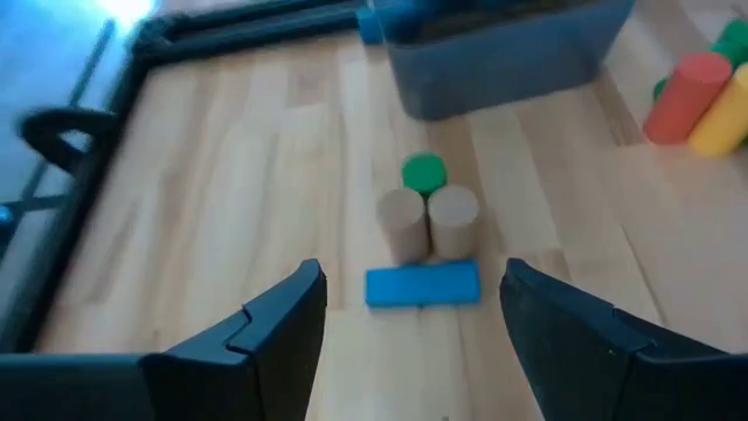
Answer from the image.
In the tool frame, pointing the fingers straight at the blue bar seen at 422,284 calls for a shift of 1.9 cm to the right and 7.4 cm down.
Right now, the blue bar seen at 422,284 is 14.6 cm from the gripper tips.
